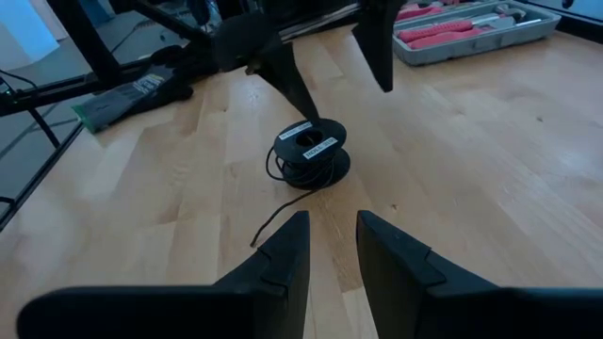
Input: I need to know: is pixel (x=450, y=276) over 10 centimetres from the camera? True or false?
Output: False
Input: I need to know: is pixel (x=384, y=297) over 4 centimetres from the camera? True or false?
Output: True
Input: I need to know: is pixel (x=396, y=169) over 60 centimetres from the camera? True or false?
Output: False
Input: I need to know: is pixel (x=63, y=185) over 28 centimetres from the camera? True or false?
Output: True
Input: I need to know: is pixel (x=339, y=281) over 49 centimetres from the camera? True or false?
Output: False
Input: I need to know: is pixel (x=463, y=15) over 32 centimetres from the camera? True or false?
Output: True
